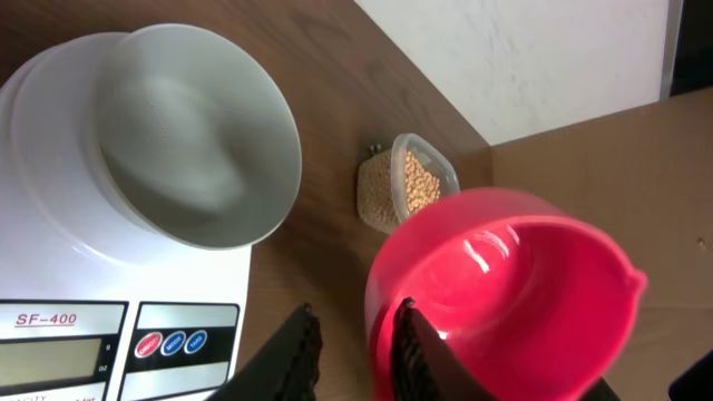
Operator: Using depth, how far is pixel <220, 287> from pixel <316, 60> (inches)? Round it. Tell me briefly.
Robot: Pixel <220, 287> and pixel <316, 60> sit about 11 in from each other.
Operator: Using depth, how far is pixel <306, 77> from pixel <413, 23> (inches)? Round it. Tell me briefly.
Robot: Pixel <306, 77> and pixel <413, 23> sit about 10 in from each other.
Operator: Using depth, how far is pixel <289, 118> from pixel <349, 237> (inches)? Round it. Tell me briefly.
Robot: Pixel <289, 118> and pixel <349, 237> sit about 8 in from each other.
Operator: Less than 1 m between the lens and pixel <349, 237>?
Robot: yes
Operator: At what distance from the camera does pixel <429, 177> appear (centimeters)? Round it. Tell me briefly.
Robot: Measured from the camera, pixel <429, 177> is 48 cm away.
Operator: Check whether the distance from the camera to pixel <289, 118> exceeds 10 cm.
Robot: yes
